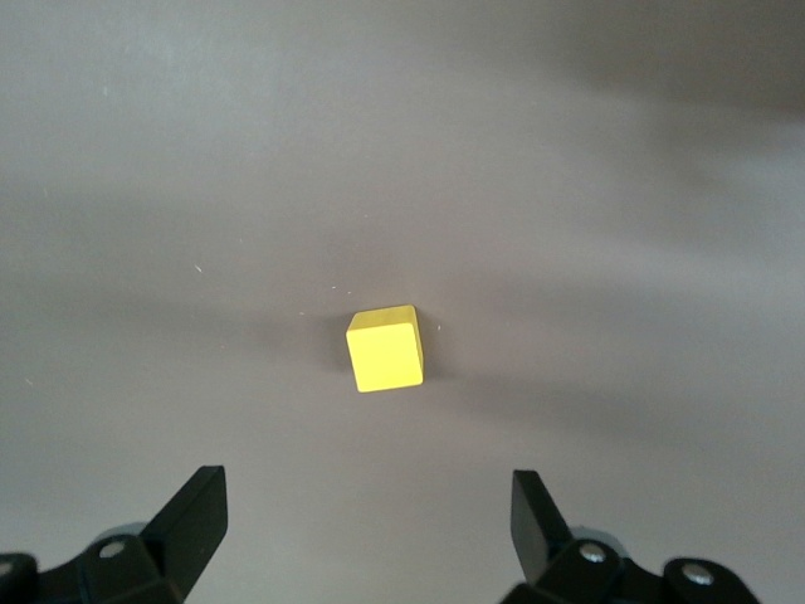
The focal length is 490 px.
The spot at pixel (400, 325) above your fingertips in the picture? Yes
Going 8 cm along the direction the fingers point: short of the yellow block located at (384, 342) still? Yes
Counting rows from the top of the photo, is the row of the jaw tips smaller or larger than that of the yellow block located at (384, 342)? Larger
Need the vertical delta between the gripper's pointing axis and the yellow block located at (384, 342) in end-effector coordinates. Up by 1.0 cm
